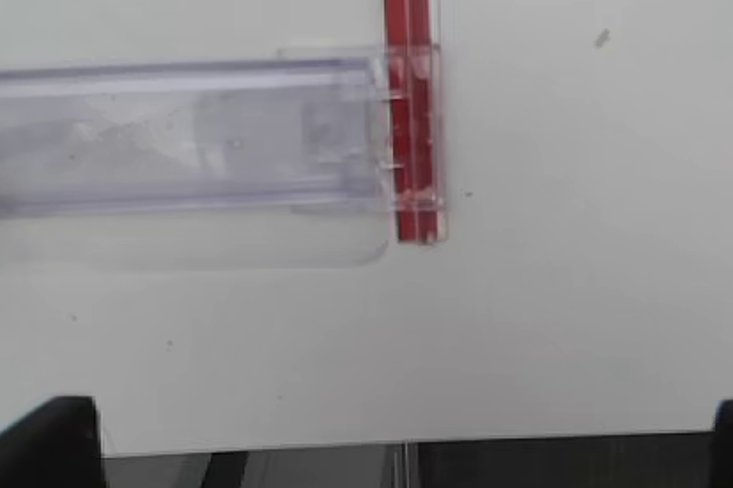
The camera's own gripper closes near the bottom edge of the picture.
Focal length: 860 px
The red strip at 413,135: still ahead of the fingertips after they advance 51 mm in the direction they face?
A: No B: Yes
B
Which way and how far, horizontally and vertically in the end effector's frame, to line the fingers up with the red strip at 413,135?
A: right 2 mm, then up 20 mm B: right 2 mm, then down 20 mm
A
